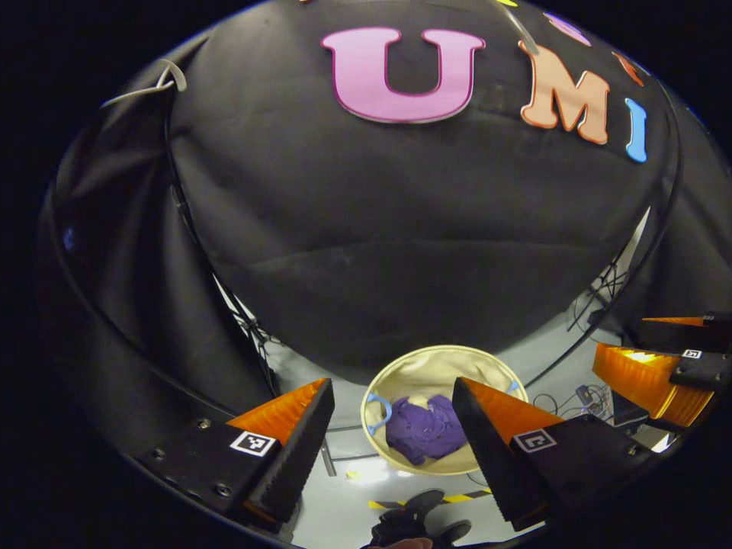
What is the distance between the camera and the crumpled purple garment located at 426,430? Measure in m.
0.505 metres
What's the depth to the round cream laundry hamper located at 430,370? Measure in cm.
55.7 centimetres
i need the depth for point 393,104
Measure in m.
0.316 metres
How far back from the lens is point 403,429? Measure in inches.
20.4 inches
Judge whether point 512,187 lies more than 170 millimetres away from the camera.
yes
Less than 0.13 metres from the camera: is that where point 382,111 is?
no
